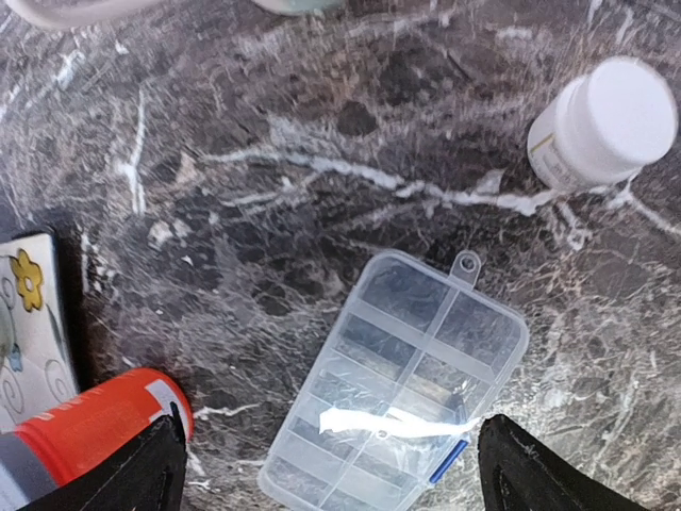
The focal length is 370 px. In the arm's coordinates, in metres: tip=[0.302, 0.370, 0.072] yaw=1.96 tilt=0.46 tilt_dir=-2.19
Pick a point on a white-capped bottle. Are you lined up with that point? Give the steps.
White-capped bottle: at (611, 122)
Going straight down, the gripper lands at: (367, 370)
Gap right in the picture ≈ 0.072 m
Gap up in the picture ≈ 0.085 m
Picture right, in the arm's axes = (cos(yaw), sin(yaw)) = (cos(1.96), sin(1.96)) = (-0.379, 0.925)
Picture up, in the arm's axes = (-sin(yaw), cos(yaw)) = (-0.925, -0.379)
Move = gap right × picture right + gap up × picture up = 0.072 × (-0.379, 0.925) + 0.085 × (-0.925, -0.379) = (-0.106, 0.034) m
Target = tip + move = (0.302, 0.370) + (-0.106, 0.034) = (0.196, 0.404) m
Distance to move = √((-0.106)² + 0.034²) = 0.111 m
Lined up (within 0.02 m)? 0.111 ≥ 0.02, so no
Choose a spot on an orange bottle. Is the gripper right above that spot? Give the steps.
Orange bottle: at (71, 437)
Going straight down, the gripper lands at: (367, 370)
Gap right in the picture ≈ -0.103 m
Gap up in the picture ≈ -0.020 m
Picture right, in the arm's axes = (cos(yaw), sin(yaw)) = (cos(1.96), sin(1.96)) = (-0.379, 0.925)
Picture up, in the arm's axes = (-sin(yaw), cos(yaw)) = (-0.925, -0.379)
Move = gap right × picture right + gap up × picture up = -0.103 × (-0.379, 0.925) + (-0.020) × (-0.925, -0.379) = (0.058, -0.088) m
Target = tip + move = (0.302, 0.370) + (0.058, -0.088) = (0.360, 0.282) m
Distance to move = √(0.058² + (-0.088)²) = 0.105 m
Lined up (within 0.02 m)? 0.105 ≥ 0.02, so no
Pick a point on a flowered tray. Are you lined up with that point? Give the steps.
Flowered tray: at (36, 375)
Going straight down, the gripper lands at: (367, 370)
Gap right in the picture ≈ -0.254 m
Gap up in the picture ≈ -0.046 m
Picture right, in the arm's axes = (cos(yaw), sin(yaw)) = (cos(1.96), sin(1.96)) = (-0.379, 0.925)
Picture up, in the arm's axes = (-sin(yaw), cos(yaw)) = (-0.925, -0.379)
Move = gap right × picture right + gap up × picture up = -0.254 × (-0.379, 0.925) + (-0.046) × (-0.925, -0.379) = (0.139, -0.218) m
Target = tip + move = (0.302, 0.370) + (0.139, -0.218) = (0.441, 0.152) m
Distance to move = √(0.139² + (-0.218)²) = 0.259 m
Lined up (within 0.02 m)? 0.259 ≥ 0.02, so no
